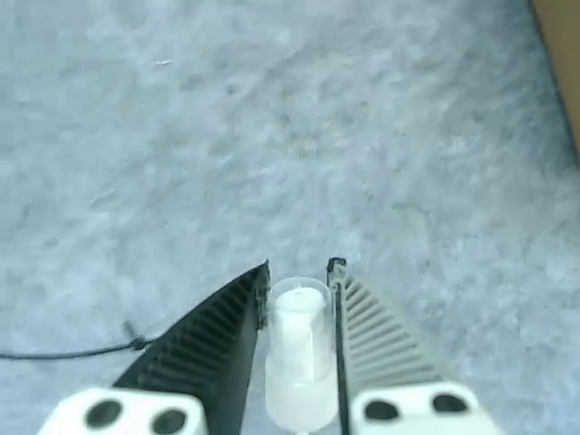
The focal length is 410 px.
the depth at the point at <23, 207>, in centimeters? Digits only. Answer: 16
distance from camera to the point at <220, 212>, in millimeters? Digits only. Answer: 151
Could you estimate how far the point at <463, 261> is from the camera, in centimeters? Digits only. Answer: 15
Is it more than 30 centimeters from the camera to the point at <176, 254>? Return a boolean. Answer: False
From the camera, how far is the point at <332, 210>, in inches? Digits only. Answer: 6
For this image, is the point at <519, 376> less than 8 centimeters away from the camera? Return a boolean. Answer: False
